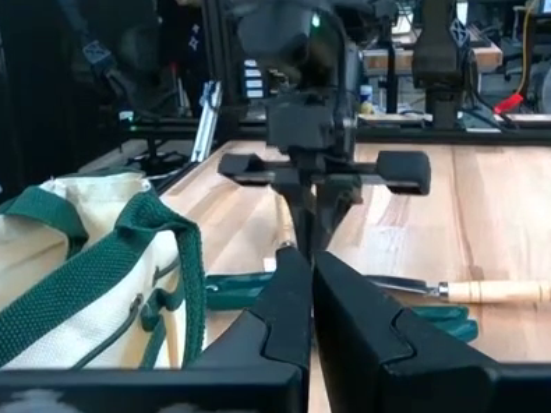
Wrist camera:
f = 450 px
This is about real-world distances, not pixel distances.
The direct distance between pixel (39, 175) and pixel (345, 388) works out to 3.089 m.
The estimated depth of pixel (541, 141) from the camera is 0.666 m.
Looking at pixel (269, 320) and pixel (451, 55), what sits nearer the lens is pixel (269, 320).
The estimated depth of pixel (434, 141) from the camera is 0.703 m.
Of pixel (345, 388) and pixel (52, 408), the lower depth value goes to pixel (52, 408).
